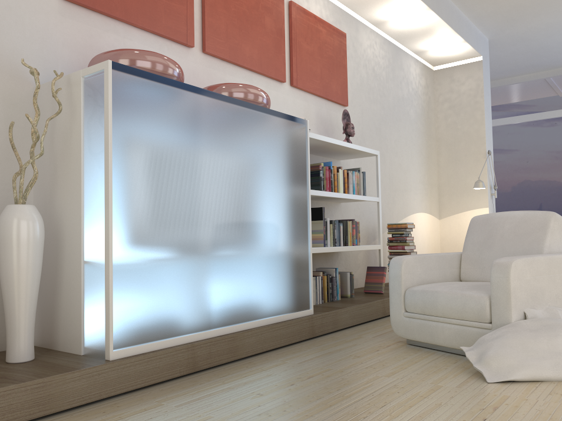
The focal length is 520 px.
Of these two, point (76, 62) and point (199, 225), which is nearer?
point (199, 225)

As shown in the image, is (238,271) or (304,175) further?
(304,175)

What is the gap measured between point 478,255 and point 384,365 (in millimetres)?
1201

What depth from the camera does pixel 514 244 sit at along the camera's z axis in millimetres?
3367

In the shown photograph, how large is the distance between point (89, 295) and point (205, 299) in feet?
2.06

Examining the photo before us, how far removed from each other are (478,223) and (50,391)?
2.88m

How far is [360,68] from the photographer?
5.93m

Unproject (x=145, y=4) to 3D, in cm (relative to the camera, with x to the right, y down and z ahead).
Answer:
(-89, -136, 347)

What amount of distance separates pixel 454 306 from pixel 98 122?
2.19m

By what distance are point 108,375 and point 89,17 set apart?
2106 mm

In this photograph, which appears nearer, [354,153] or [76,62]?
[76,62]

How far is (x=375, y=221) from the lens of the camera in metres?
6.03

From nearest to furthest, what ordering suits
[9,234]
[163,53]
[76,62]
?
[9,234]
[76,62]
[163,53]

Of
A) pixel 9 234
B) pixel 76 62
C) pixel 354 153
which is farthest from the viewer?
pixel 354 153

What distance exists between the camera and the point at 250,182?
10.6 feet

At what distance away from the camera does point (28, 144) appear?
283 cm

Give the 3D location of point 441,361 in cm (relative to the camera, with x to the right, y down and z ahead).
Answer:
(90, 84, 291)

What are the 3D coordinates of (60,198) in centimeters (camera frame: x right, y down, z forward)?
(-112, -6, 267)

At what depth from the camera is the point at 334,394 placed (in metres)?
2.33

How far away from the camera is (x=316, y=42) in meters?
5.13

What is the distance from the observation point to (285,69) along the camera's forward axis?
4695mm

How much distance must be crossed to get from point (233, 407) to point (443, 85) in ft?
21.8

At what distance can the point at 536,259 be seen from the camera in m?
2.89
